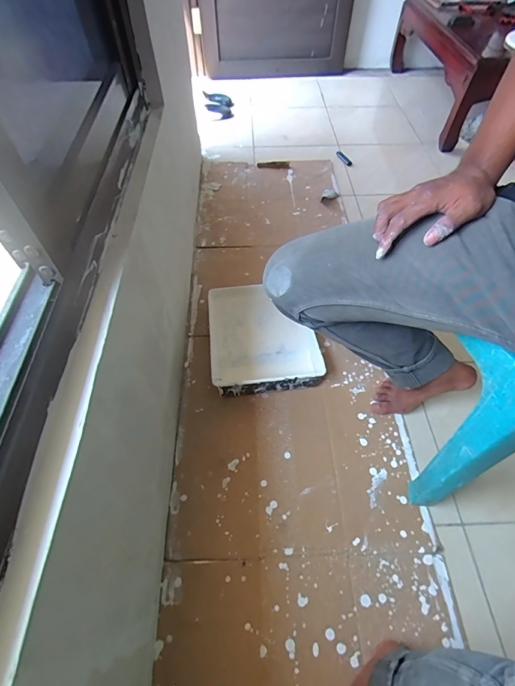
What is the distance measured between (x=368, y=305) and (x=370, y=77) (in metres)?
2.206

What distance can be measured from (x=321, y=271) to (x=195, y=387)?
20.20 inches

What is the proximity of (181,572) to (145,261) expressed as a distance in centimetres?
61.6

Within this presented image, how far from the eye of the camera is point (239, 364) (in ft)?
3.075

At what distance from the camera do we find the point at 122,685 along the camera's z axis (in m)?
0.488

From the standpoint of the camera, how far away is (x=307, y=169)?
1514mm

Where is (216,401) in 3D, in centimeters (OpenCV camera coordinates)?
(-10.6, 15.1, 90.2)

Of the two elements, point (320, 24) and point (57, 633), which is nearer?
point (57, 633)

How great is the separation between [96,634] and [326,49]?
2.568m

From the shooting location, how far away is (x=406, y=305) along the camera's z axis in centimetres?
49.6

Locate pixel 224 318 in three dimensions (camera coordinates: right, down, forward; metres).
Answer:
(-0.095, -0.071, 1.018)

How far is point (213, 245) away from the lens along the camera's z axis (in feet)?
4.080

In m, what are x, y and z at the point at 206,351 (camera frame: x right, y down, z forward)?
(-0.145, 0.023, 0.989)

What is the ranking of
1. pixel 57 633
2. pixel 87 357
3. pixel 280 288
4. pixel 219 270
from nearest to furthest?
pixel 57 633
pixel 87 357
pixel 280 288
pixel 219 270

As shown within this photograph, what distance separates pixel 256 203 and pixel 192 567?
1.218m

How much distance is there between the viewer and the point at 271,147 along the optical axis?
164.2cm

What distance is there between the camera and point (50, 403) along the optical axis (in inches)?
15.75

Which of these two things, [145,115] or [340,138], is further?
[340,138]

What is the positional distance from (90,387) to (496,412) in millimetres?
569

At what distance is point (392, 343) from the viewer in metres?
0.678

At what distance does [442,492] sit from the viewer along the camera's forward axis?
2.265ft

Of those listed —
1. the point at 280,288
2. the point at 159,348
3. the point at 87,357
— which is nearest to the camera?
the point at 87,357

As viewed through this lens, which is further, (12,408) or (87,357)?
(87,357)
